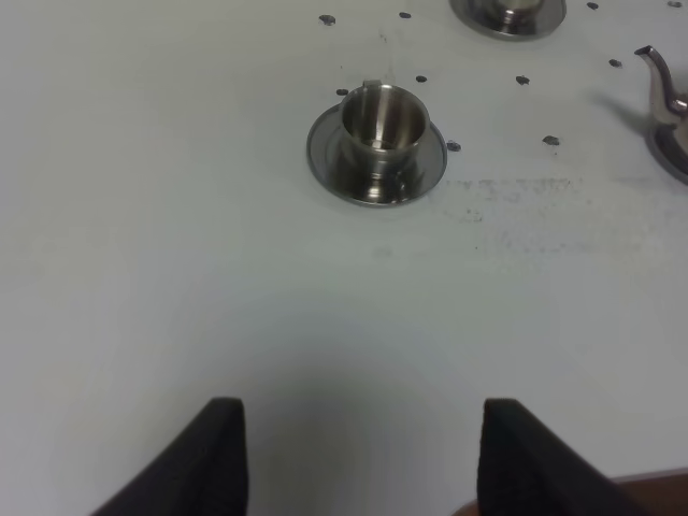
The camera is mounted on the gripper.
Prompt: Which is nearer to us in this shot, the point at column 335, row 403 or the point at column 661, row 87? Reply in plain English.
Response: That's the point at column 335, row 403.

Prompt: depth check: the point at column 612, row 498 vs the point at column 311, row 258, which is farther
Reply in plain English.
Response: It would be the point at column 311, row 258.

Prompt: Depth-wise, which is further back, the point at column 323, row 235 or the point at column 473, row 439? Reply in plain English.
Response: The point at column 323, row 235, I'd say.

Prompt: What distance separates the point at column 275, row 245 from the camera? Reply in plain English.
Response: Maybe 37 cm.

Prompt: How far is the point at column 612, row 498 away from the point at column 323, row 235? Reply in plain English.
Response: Straight line: 30 cm.

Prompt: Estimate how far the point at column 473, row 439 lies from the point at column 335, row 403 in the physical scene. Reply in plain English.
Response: Roughly 7 cm.

